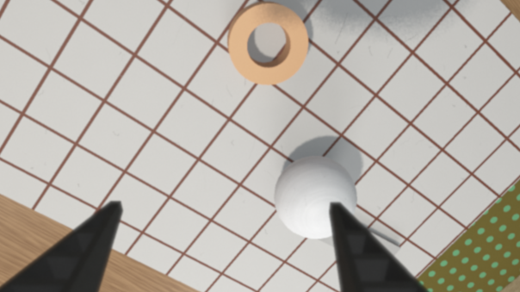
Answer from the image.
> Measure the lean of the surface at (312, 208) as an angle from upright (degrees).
66°
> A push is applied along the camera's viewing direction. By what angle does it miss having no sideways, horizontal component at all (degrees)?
25°
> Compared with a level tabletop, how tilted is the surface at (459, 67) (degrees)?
0°
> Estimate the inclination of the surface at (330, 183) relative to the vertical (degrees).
41°
